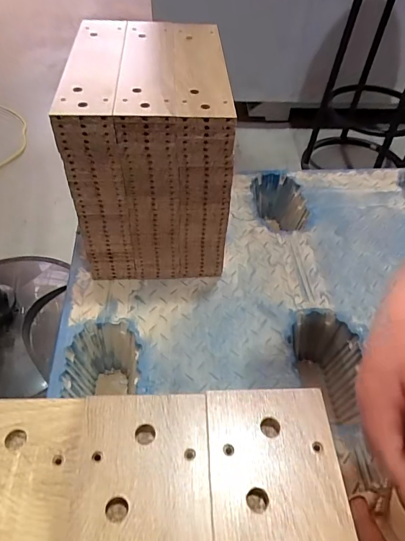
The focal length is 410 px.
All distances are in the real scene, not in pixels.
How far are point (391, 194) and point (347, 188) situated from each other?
0.110 metres

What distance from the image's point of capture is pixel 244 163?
1.561 metres

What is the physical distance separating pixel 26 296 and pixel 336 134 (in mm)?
1154

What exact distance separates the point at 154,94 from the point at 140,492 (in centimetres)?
52.2

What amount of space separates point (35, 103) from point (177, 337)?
1.140 meters

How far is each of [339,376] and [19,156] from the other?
1.260 m

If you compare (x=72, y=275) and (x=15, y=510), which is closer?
(x=15, y=510)

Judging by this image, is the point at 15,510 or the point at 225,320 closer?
the point at 15,510

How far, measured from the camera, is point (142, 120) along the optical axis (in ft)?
1.902

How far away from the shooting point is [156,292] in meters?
0.822

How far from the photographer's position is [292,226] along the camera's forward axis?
1.020m

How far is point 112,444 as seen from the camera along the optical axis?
0.940 ft

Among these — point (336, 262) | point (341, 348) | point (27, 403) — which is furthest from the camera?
point (336, 262)

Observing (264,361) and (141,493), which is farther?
(264,361)

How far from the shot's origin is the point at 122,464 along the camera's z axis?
0.912 ft

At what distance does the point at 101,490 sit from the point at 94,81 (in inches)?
22.27

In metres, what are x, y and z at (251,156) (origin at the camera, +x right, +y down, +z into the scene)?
(0.186, -0.431, 1.539)

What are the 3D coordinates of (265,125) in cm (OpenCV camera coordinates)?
(24.0, -55.3, 155.3)

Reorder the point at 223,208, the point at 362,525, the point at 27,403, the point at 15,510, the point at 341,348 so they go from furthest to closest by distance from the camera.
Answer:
the point at 341,348 > the point at 223,208 > the point at 362,525 > the point at 27,403 > the point at 15,510

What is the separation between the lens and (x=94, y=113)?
56.8 cm

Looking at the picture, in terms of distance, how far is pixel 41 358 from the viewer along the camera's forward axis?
86.9 cm

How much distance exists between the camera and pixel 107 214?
70.5cm

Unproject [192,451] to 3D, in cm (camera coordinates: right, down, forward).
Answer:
(-0.7, 12.8, 28.7)
